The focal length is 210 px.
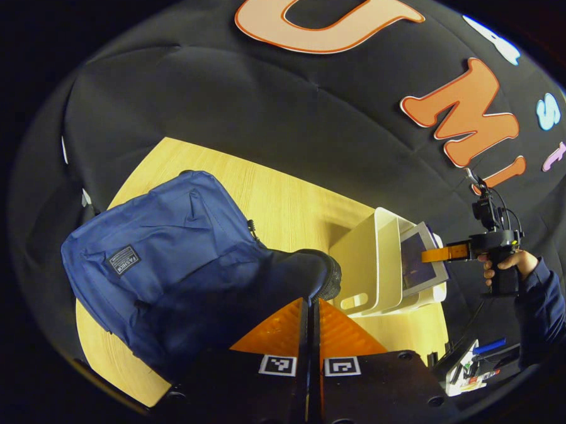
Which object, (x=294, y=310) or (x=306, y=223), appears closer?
(x=294, y=310)

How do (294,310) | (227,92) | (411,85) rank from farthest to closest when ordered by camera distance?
(227,92)
(411,85)
(294,310)

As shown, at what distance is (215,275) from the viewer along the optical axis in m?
0.27

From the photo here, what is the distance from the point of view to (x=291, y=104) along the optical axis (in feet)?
1.28

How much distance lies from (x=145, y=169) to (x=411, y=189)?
819 millimetres

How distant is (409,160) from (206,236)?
559 mm

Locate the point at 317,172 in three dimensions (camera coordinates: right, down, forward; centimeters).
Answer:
(10.2, -13.5, 58.9)

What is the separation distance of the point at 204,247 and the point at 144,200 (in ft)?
0.43

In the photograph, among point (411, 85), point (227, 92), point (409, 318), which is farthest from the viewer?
point (409, 318)

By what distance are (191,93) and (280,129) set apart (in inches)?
9.75

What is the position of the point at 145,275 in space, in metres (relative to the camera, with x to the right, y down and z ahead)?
(-0.197, 0.095, 0.222)

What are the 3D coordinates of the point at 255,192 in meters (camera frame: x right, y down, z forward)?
(-0.071, -0.059, 0.522)

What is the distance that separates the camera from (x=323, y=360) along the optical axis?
6.1cm

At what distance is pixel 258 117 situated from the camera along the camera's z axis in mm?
432

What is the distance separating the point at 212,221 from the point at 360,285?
1.003ft

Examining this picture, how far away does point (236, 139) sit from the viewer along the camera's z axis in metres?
0.50

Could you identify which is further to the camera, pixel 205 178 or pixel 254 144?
pixel 254 144

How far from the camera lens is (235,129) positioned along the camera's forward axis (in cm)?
46.6

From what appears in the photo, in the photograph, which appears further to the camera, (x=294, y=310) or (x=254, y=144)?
(x=254, y=144)

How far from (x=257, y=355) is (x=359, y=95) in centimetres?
47.9

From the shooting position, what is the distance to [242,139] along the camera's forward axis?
19.54 inches

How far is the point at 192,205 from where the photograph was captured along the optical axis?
30.3cm

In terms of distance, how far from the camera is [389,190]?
24.59 inches
